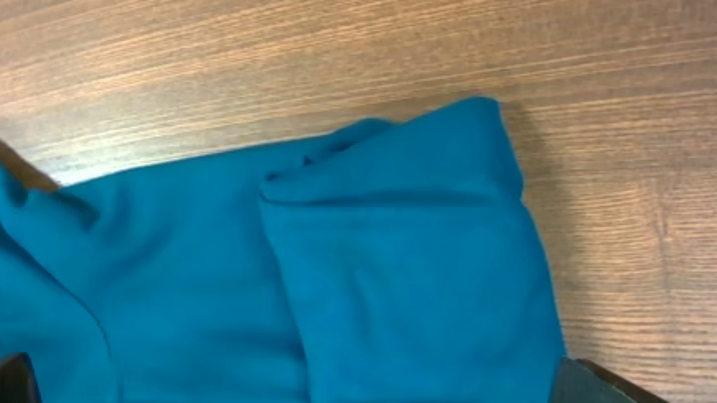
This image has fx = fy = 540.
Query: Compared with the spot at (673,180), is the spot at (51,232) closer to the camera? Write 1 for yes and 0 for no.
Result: 0
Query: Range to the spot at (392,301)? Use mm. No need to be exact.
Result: About 265 millimetres
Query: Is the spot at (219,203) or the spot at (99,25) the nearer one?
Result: The spot at (219,203)
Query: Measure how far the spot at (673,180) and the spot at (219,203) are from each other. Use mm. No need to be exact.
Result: About 247 millimetres
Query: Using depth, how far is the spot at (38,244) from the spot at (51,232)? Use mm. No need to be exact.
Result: About 12 millimetres
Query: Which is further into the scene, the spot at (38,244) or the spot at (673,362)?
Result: The spot at (38,244)
